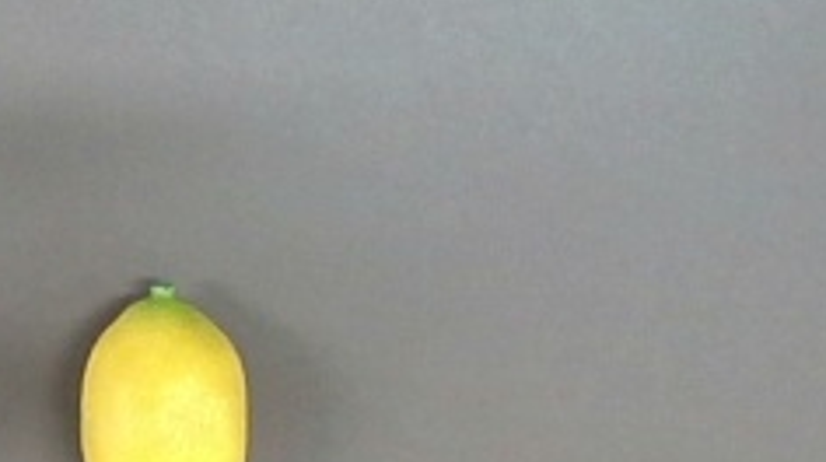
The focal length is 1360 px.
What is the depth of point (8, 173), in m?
0.51
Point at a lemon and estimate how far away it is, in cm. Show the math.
Location: (162, 414)
Endpoints: (78, 413), (250, 413)
Span in pixels = 250 - 78 = 172 px
Real span ≈ 6.1 cm
Distance from the camera = focal length × real span / span in pixels = 1360 × 6.1 / 172 = 48.2 cm
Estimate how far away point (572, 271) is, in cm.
52.0
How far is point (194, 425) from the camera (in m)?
0.47
